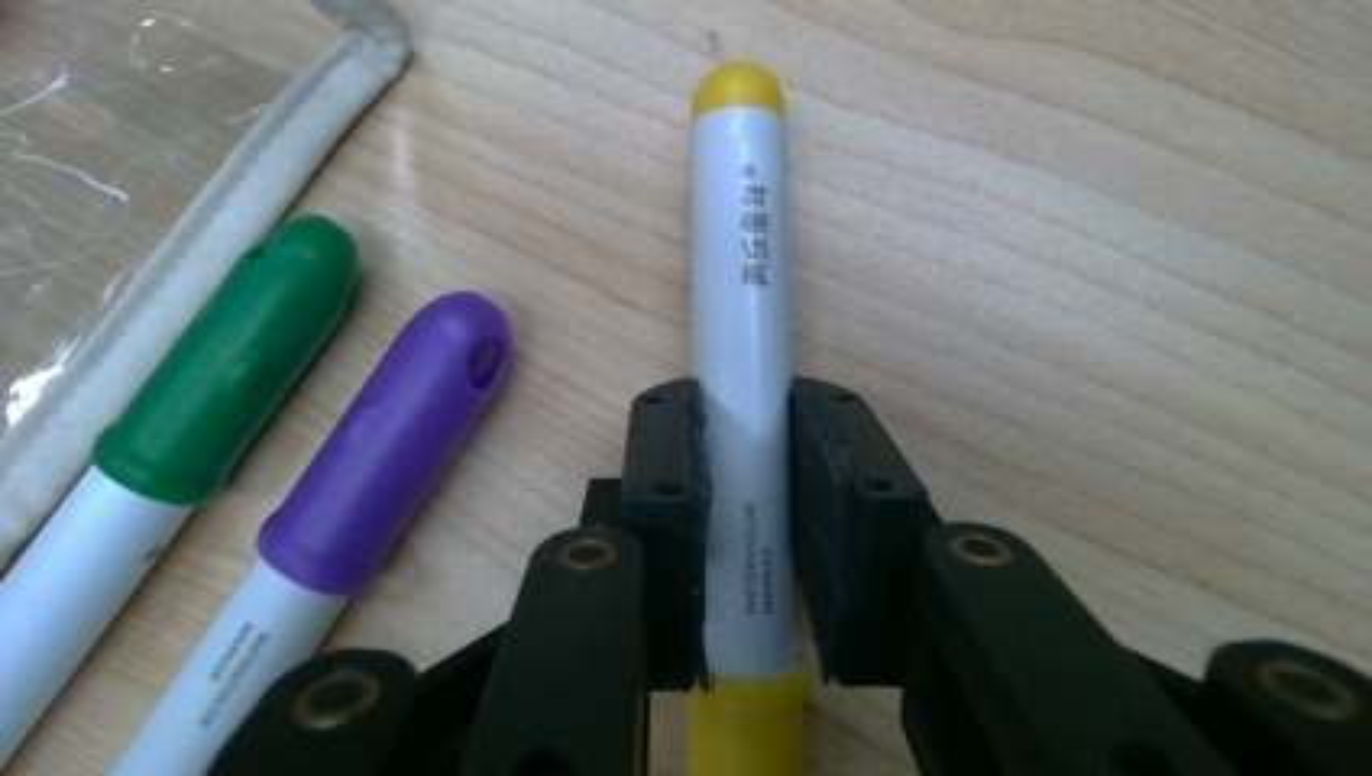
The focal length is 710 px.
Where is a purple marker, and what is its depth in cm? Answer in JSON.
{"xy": [331, 531], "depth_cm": 9.8}
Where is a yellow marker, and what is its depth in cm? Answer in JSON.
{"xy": [749, 709], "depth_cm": 8.2}
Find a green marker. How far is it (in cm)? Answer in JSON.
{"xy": [182, 431], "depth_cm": 10.0}
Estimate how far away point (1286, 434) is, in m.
0.110
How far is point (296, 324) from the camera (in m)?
0.104
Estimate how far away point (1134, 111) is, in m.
0.117
